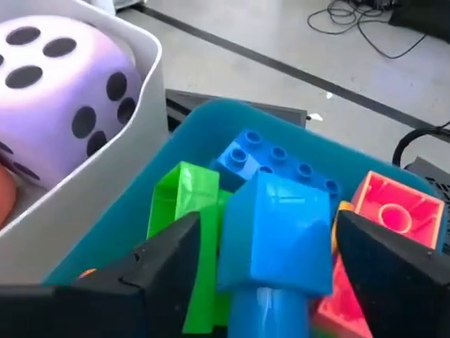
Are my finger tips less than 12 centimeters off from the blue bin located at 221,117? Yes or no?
Yes.
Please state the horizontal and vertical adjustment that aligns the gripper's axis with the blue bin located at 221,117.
Left by 1.9 centimeters, up by 2.5 centimeters.
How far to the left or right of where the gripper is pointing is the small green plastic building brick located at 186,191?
Left by 2.9 centimeters.
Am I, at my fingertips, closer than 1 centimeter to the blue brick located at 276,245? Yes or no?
No.
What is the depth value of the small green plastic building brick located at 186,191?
Around 10.9 centimeters.
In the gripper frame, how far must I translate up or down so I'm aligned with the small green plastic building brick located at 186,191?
Up by 1.1 centimeters.
